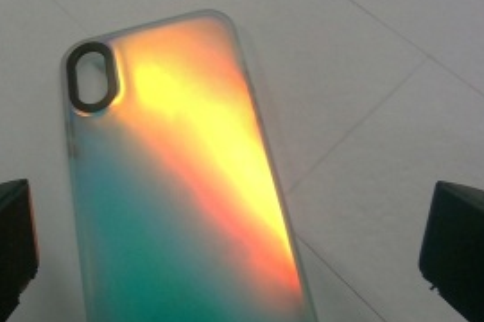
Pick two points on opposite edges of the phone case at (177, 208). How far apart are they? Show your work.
Physical span ≈ 7.9 cm
Endpoints: (76, 222), (279, 195)
Apparent span = √((279 − 76)² + (222 − 195)²) = 205 px
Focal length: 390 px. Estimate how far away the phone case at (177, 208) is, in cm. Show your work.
Distance from the camera = focal length × physical span ÷ apparent span = 390 × 7.9 ÷ 205 = 15.0 cm
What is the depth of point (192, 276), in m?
0.143
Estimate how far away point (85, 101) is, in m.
0.167
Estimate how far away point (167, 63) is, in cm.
16.7
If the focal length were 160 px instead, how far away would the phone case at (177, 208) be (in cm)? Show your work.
Distance from the camera = focal length × physical span ÷ apparent span = 160 × 7.9 ÷ 205 = 6.2 cm
